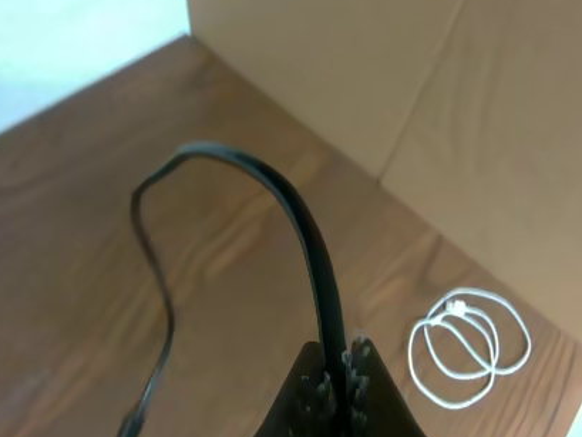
How far is the surface at <571, 124> to the cardboard box at <561, 124>? Measure in cm. Return JSON.
=> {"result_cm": 0.9}
Quick one: the surface at <355, 104> nearer the lens than the cardboard box at <561, 124>? Return JSON.
=> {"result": false}
Which is the far one, the surface at <571, 124> or the surface at <205, 205>? Return JSON.
=> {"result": "surface at <205, 205>"}
Compute the norm of the vector from the surface at <205, 205> to the surface at <454, 322>. Measure in cm. Return JSON.
=> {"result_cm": 36.3}
What's the distance to the surface at <261, 22> from the camera position? Measure in cm. Return JSON.
=> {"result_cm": 63.9}
Tell which is farther away: the surface at <454, 322> or the surface at <433, 66>. Return JSON.
=> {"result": "surface at <454, 322>"}
